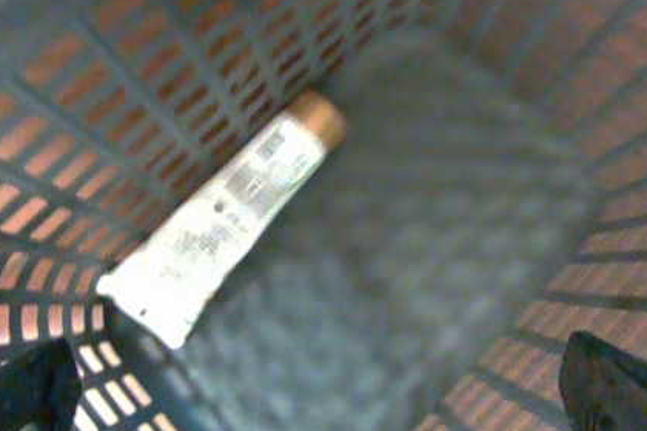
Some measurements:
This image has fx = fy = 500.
From the viewpoint of this photo, the barcode at pixel (268, 148) is 36.9 cm away.
Measured left/right from the fingertips, the barcode at pixel (268, 148) sits 4.0 cm left.
